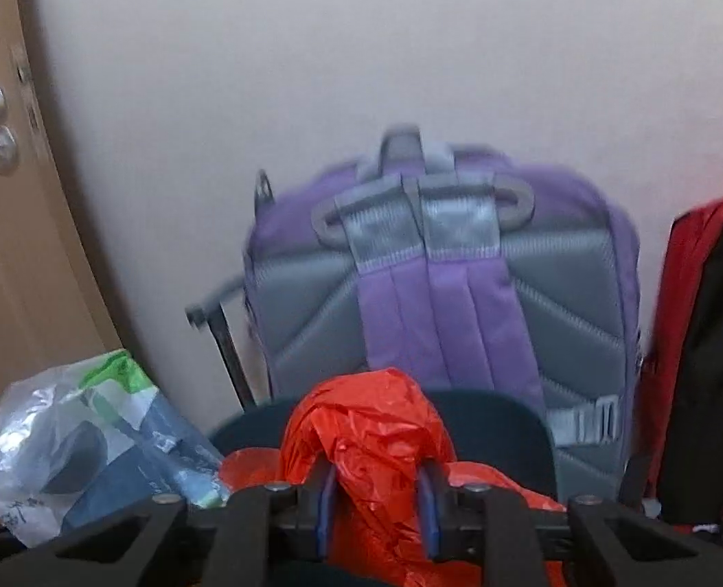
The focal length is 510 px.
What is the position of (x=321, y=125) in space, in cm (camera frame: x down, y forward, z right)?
(-17.8, 52.2, -4.2)

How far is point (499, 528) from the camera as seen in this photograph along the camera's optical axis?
0.254 ft

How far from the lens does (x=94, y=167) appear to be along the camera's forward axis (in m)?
0.632

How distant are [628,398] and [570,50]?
1.037 feet

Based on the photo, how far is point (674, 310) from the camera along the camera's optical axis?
1.346ft

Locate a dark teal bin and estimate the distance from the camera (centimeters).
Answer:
(498, 428), 31.0 centimeters

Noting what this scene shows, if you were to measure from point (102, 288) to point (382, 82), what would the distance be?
0.525 metres

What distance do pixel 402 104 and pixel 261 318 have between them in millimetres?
251

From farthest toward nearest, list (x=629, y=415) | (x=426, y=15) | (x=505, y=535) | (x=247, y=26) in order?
(x=247, y=26) > (x=426, y=15) > (x=629, y=415) > (x=505, y=535)

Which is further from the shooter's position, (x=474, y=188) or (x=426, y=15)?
(x=426, y=15)

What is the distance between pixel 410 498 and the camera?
0.117m

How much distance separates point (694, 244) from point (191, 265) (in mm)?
585

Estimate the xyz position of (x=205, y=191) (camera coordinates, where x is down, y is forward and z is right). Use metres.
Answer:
(-0.126, 0.599, -0.190)

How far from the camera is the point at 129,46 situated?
21.25 inches

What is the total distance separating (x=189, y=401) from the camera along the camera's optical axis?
0.772m

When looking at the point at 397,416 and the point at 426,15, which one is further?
the point at 426,15

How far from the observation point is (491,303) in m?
0.326

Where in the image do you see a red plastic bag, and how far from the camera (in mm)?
(368, 434), 126 mm

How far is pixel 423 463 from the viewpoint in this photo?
12.2cm
